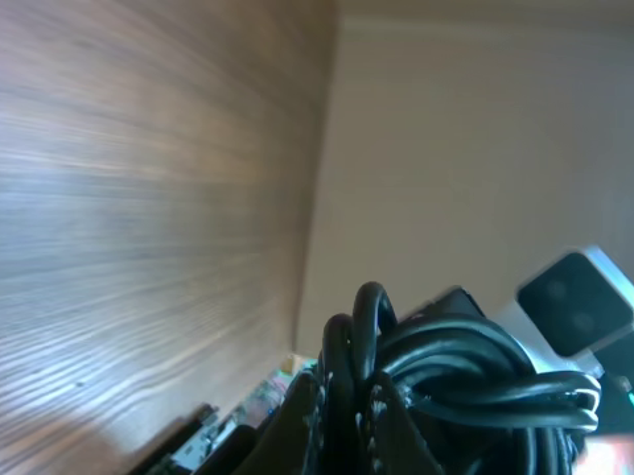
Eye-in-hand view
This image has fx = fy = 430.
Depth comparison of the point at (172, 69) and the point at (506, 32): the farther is the point at (506, 32).
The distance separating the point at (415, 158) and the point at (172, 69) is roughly 58cm.
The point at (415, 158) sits 91cm from the camera.
